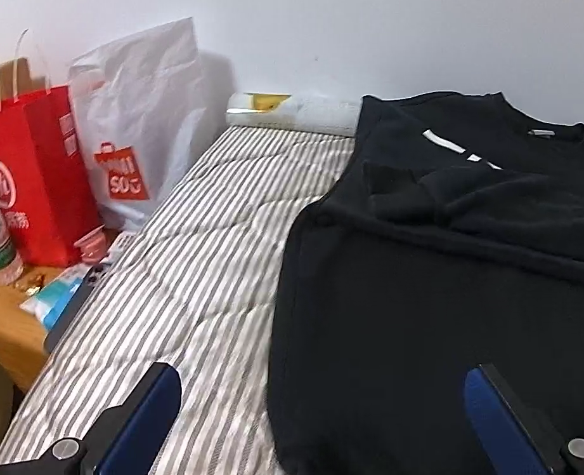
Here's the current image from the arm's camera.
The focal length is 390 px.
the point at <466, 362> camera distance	22.9 cm.
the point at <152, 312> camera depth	28.0 cm.
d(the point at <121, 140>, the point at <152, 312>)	32.7 cm.
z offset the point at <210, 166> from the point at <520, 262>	15.7 cm.
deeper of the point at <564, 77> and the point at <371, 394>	The point at <564, 77>.
